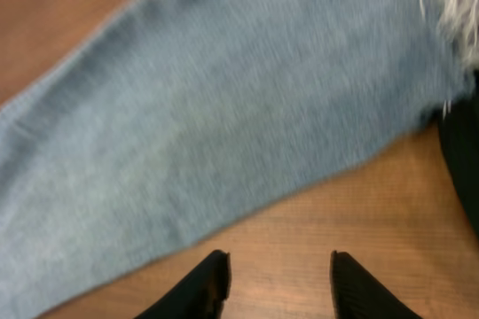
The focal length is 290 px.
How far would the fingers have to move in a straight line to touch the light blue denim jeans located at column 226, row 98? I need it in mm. 111 mm
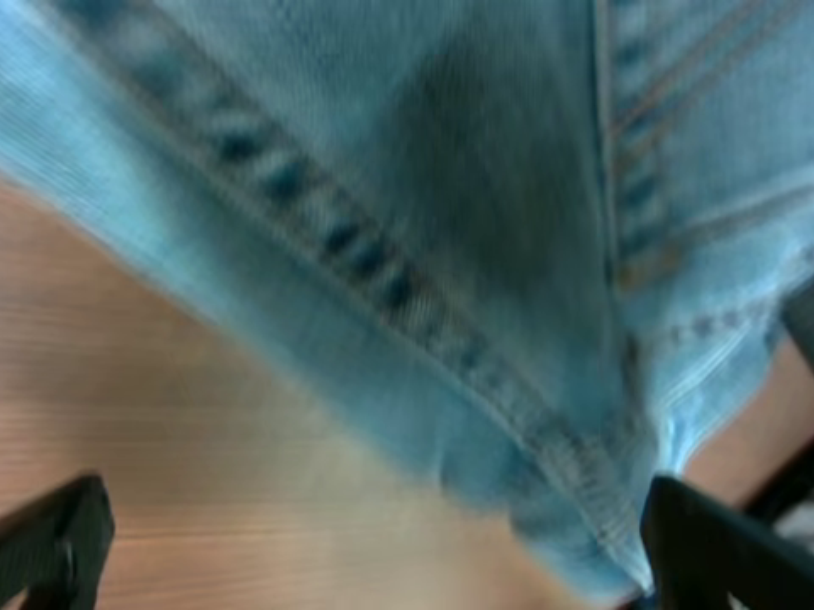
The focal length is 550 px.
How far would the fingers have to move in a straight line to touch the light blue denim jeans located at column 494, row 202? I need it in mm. 73 mm
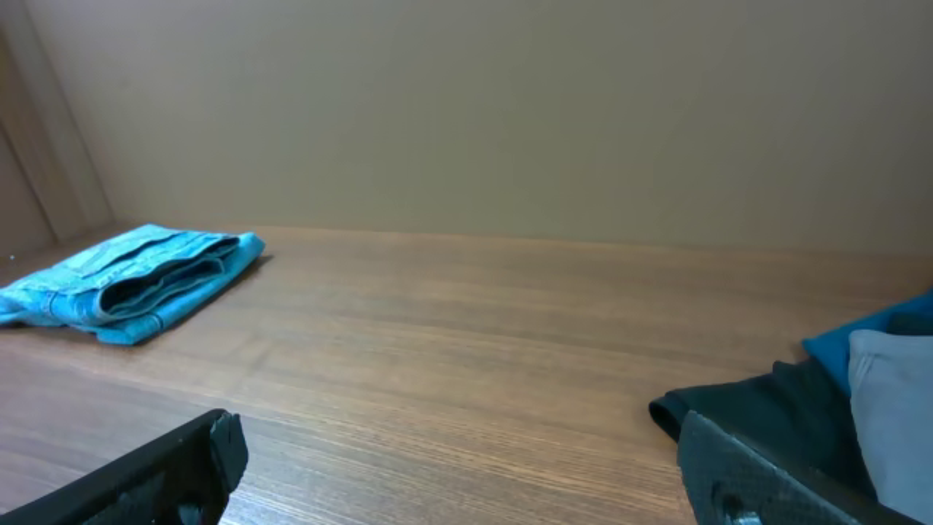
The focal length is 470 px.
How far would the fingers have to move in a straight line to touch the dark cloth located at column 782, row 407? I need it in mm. 326 mm
